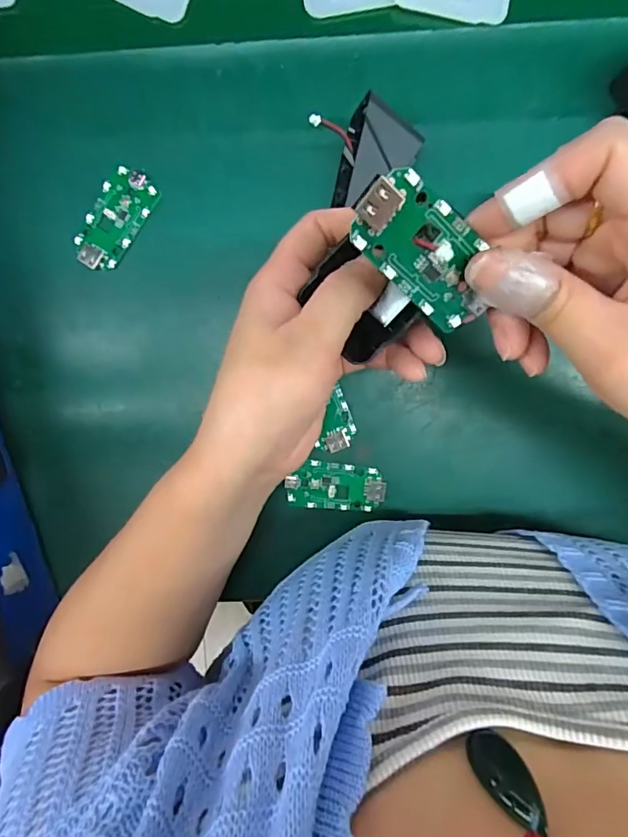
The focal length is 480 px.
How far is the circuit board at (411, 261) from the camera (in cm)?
16.7
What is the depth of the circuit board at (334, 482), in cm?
31.0
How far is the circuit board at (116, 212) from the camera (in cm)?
29.6
